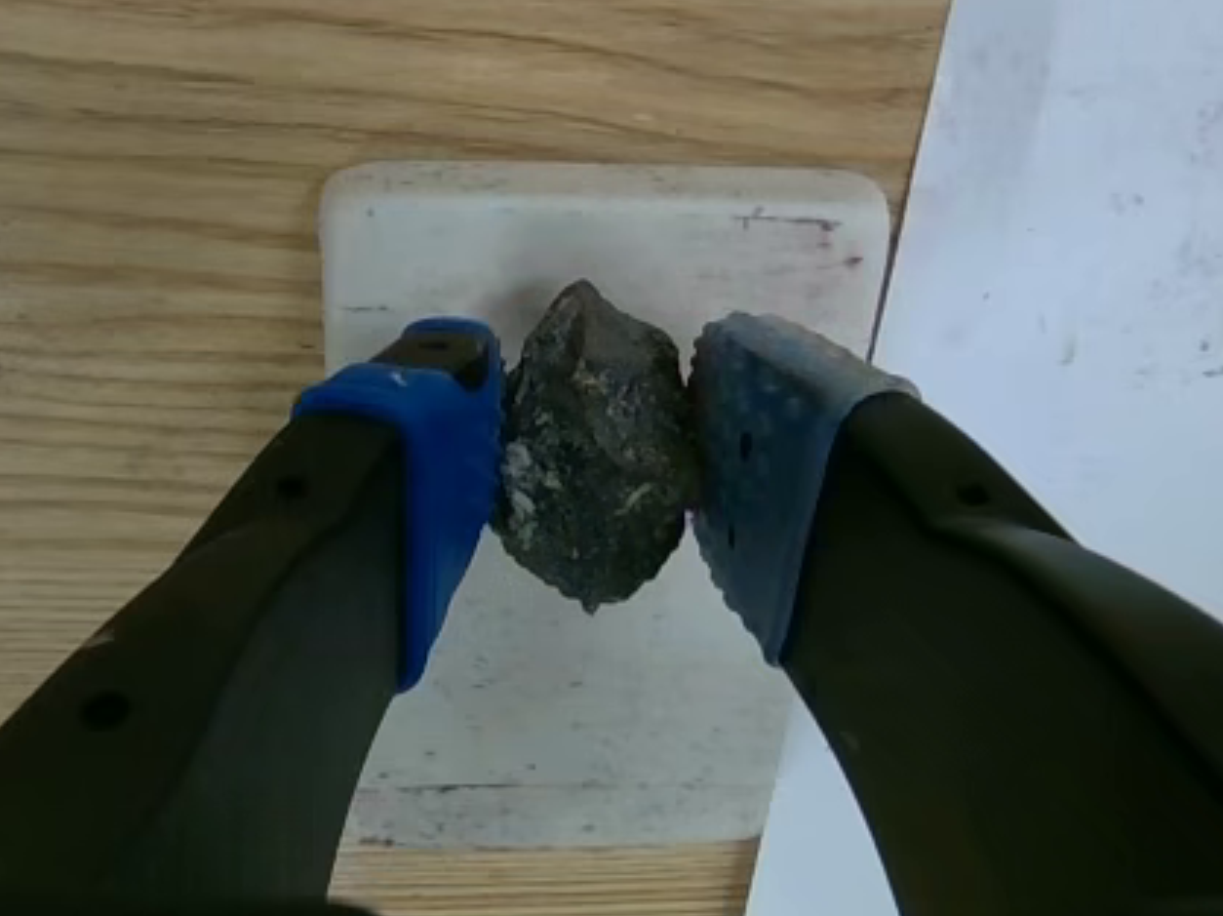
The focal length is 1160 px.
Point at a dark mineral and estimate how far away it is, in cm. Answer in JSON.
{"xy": [595, 408], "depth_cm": 12.7}
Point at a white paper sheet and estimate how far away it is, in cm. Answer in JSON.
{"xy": [1163, 253], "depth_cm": 13.8}
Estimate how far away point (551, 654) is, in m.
0.15
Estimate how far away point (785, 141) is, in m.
0.13
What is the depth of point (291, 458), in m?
0.10
